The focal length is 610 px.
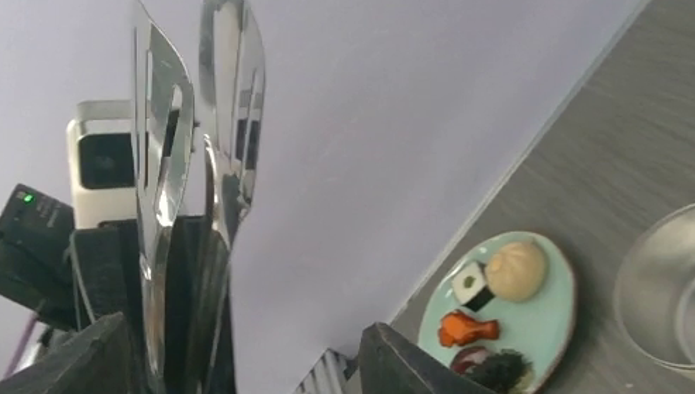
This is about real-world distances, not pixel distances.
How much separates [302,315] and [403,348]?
0.763 meters

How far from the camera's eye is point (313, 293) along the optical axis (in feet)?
2.795

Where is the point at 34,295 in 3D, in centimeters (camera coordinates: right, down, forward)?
(-19.5, 6.1, 35.3)

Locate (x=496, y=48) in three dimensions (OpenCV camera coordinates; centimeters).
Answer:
(16.6, -16.6, 74.8)

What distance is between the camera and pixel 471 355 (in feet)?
2.003

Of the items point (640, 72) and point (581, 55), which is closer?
point (640, 72)

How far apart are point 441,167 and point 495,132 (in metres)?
0.075

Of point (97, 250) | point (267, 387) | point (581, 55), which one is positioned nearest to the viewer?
point (97, 250)

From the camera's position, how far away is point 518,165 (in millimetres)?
734

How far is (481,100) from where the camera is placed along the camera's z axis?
773 mm

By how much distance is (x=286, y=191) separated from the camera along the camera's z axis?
2.534 ft

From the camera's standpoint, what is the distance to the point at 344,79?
72.6cm

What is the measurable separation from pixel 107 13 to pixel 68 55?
0.210 feet

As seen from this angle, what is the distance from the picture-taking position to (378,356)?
12.9 centimetres

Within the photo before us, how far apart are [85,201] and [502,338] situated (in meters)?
0.448

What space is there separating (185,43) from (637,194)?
46.8 cm

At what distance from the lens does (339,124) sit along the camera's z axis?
749 mm

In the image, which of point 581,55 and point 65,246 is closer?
point 65,246

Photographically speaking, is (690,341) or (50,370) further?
(690,341)

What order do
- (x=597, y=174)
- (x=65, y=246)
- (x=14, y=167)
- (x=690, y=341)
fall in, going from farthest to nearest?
(x=14, y=167)
(x=597, y=174)
(x=690, y=341)
(x=65, y=246)

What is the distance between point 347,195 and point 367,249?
0.291 feet

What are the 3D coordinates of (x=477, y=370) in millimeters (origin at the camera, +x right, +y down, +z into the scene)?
(122, 166, 590)

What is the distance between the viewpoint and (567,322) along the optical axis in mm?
538
